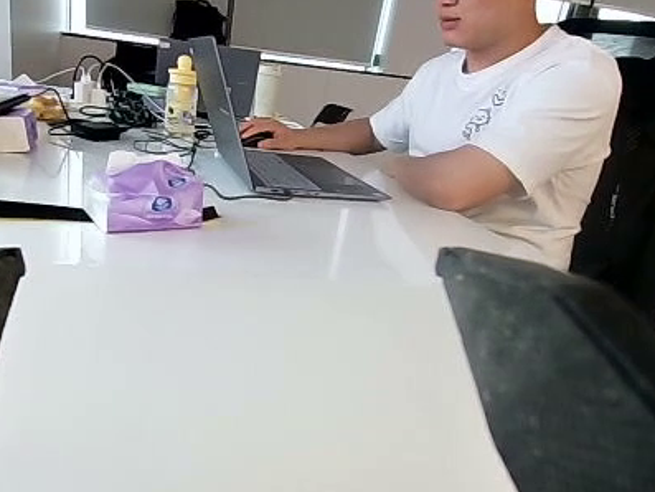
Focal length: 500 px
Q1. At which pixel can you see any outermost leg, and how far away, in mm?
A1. Not in view

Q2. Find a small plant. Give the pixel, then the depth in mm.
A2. Not found

Q3. Distance, the spot at (124, 335) to the tissue pack at (154, 198)?
A3. Approximately 227 millimetres

Q4. Depth estimate for the spot at (68, 357), please.
A4. Approximately 312 millimetres

